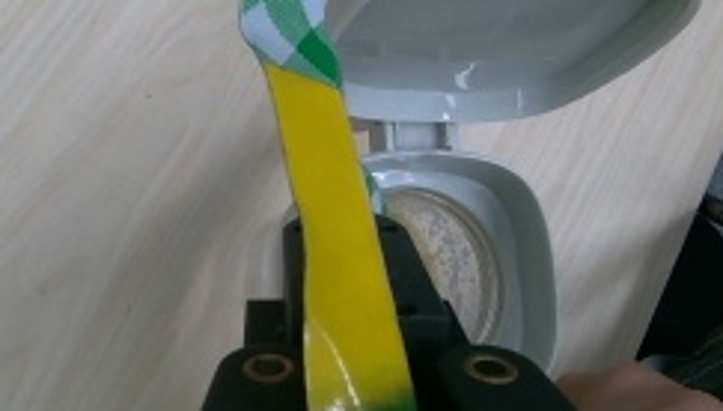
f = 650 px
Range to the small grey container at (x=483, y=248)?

From the viewpoint of this photo, the small grey container at (x=483, y=248) is 20.9 cm away.

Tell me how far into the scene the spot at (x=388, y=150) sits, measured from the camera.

The distance from the camera to the spot at (x=388, y=150) is 18.6 cm.

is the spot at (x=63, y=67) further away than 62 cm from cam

No

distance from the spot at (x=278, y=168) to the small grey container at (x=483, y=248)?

Taking depth into account, the spot at (x=278, y=168) and the small grey container at (x=483, y=248) are 10.9 cm apart.

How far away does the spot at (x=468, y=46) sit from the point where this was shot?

The camera is separated from the spot at (x=468, y=46) by 16.8 cm.

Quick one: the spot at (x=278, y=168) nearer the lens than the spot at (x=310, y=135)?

No

